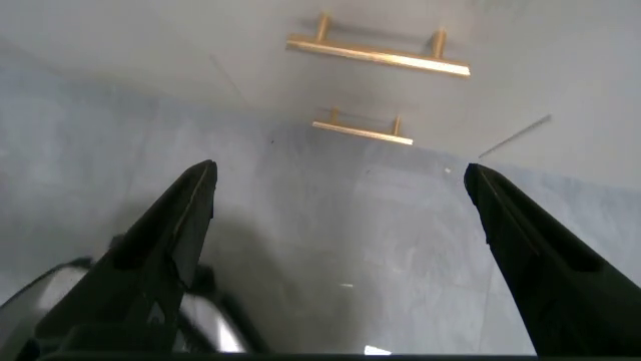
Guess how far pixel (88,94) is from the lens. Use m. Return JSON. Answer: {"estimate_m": 0.746}
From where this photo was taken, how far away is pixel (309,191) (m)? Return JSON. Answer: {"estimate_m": 0.667}
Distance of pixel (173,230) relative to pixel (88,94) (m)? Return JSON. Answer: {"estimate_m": 0.842}
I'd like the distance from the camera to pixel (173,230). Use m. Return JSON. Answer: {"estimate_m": 0.092}
